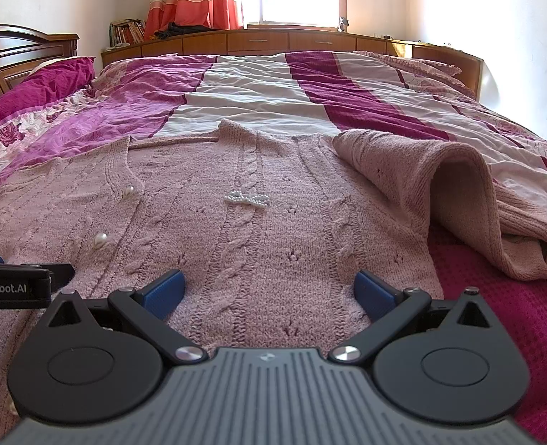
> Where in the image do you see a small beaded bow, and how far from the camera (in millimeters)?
(x=247, y=199), 209mm
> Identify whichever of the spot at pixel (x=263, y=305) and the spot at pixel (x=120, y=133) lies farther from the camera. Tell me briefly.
The spot at pixel (x=120, y=133), I'd say.
